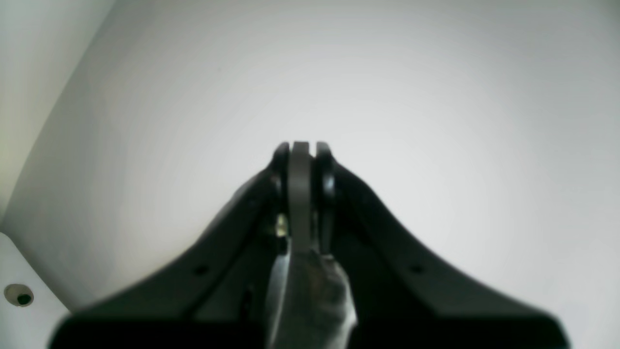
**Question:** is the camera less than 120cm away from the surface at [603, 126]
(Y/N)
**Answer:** Y

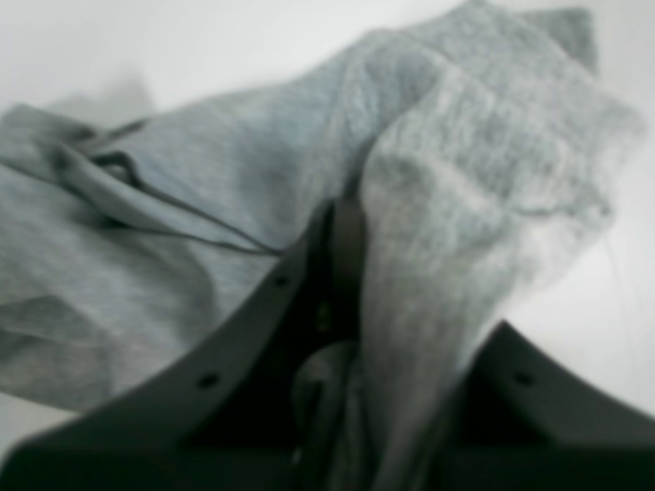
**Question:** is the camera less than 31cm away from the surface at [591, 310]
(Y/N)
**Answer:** Y

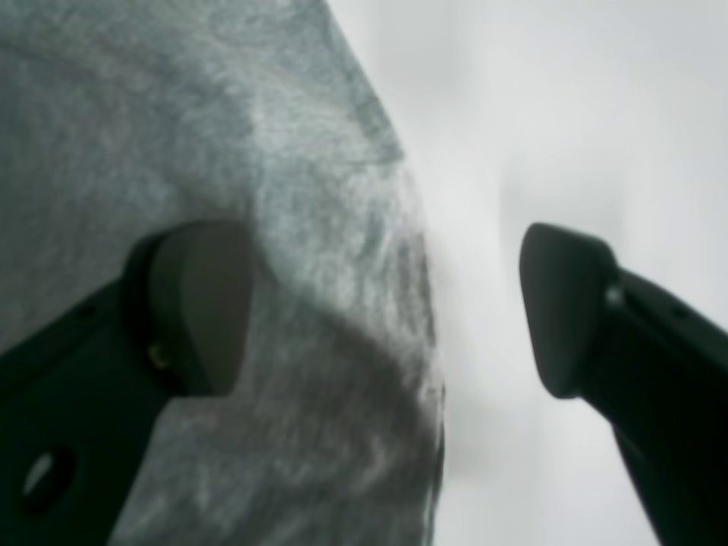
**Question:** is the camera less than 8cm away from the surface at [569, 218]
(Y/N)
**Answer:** N

